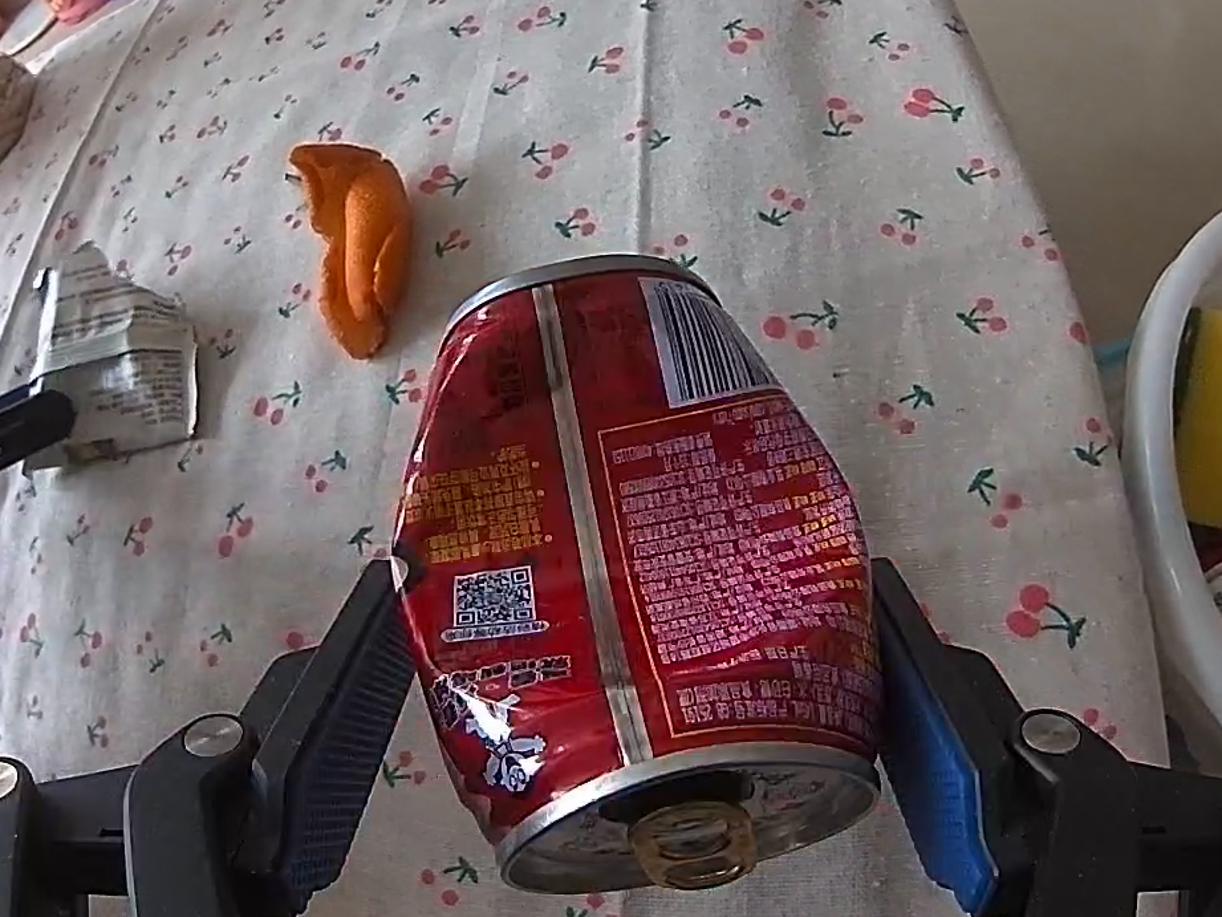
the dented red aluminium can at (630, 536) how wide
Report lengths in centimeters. 5.8 centimeters.
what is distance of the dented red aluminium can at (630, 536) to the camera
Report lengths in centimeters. 9.5 centimeters.
